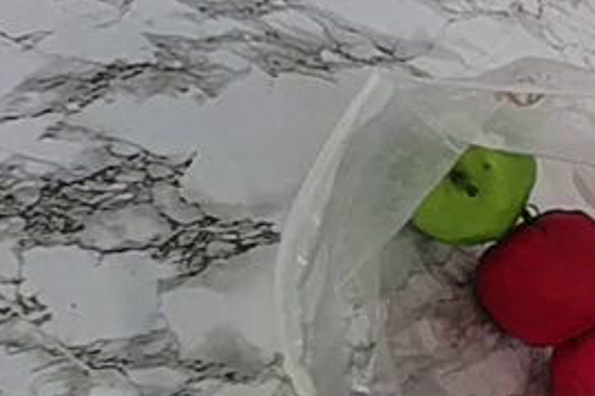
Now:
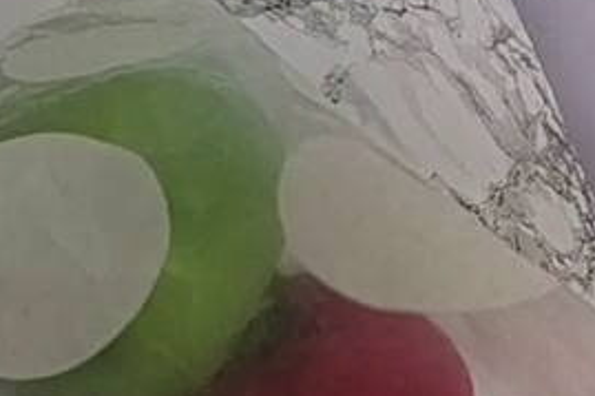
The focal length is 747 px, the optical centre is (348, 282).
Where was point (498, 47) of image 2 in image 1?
out of view
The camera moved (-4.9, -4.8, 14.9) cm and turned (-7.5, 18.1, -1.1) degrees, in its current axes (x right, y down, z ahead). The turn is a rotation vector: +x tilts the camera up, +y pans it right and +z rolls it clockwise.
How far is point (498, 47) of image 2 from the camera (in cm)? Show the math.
In image 1: out of view, so can't triangulate
Depth ≈ 54.0 cm
